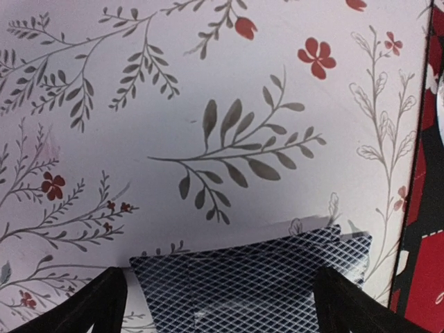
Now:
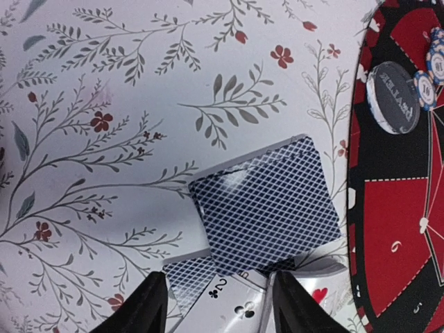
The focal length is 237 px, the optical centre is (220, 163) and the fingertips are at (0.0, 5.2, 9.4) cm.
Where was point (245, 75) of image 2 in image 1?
[256, 97]
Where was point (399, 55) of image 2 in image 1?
out of view
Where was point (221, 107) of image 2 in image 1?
[218, 159]
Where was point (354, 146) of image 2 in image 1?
[416, 195]
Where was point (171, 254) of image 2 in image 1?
out of view
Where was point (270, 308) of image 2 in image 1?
out of view
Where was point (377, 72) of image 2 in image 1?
out of view
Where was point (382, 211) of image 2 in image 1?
[435, 267]
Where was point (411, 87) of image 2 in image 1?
out of view
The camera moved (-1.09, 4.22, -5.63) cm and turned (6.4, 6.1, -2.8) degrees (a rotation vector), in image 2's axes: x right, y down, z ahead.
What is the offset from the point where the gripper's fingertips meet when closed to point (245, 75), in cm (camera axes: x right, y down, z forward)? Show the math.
In image 1: (256, 97)
Lens distortion: small
With the camera's turn undone = (256, 97) rotated by (-6.4, -6.1, 2.8) degrees = (232, 126)
Parallax in y = 126 − 75 = 51 px
Pixels from centre = 126 − 163 = -37 px
Depth = (focal length × move down − pixels from centre × move ahead) / parallax = (237 × 4.22 − (-37) × (-5.63)) / 51 = (1000.14 − 208.31) / 51 = 791.83 / 51 = 15.5 cm
Right of the camera ≈ 1.7 cm
Down from the camera ≈ -6.1 cm
Offset = (right, down, depth) − fingertips = (1.7, -6.1, 15.5) − (0.0, 5.2, 9.4) = (1.7, -11.3, 6.1) cm
Is that point where the fingertips would close? no
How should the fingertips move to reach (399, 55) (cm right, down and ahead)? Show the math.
In image 1: out of view, so can't triangulate
Depth ≈ 15.8 cm
Right of the camera ≈ 16.4 cm
Down from the camera ≈ -9.8 cm
Offset = (right, down, depth) − fingertips = (16.4, -9.8, 15.8) − (0.0, 5.2, 9.4) = (16.4, -15.0, 6.4) cm
Is that point where the fingertips would close? no
